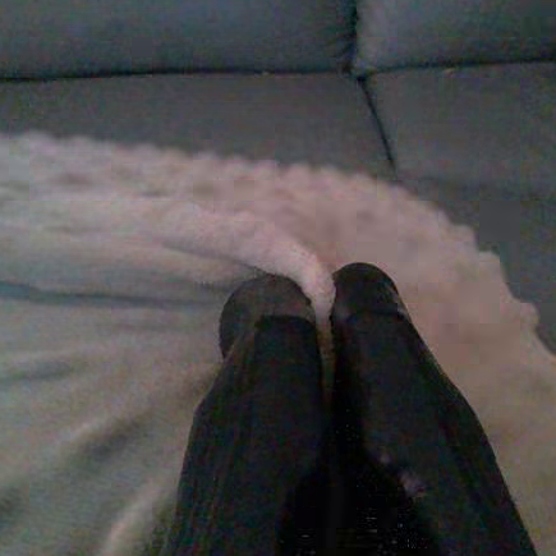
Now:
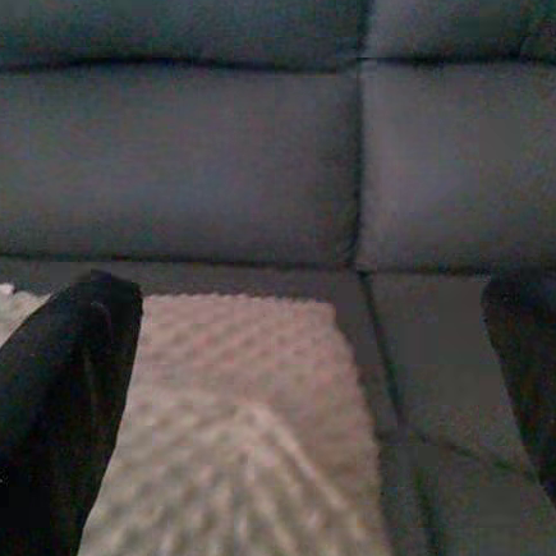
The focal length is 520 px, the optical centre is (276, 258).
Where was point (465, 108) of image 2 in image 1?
out of view
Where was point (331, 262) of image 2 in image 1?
[326, 68]
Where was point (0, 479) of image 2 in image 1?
on the gripper
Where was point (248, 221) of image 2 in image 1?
[243, 34]
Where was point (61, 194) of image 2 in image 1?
[55, 14]
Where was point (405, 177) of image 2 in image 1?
out of view
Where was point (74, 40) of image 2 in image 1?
out of view
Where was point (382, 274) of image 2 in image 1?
[376, 73]
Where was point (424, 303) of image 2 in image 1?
[418, 87]
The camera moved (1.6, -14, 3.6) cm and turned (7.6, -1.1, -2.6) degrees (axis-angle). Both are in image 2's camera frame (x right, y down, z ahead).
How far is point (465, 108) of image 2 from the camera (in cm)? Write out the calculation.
Match in image 1: out of view, so can't triangulate
Depth by eye ≈ 56.7 cm
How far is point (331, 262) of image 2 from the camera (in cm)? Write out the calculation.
Match in image 1: (326, 68)
Lens distortion: small
Without the rotation = (326, 68) rotated by (-7.6, 1.1, 2.6) degrees = (341, 145)
Parallax in y = 145 − 262 = -117 px
Pixels from centre = 145 − 258 = -113 px
Depth = (focal length × move down − pixels from centre × move ahead) ÷ parallax = (520 × (-14) − (-113) × 3.6) ÷ (-117) = (-7280 − (-406.8)) ÷ (-117) = -6873.2 ÷ (-117) = 58.7 cm
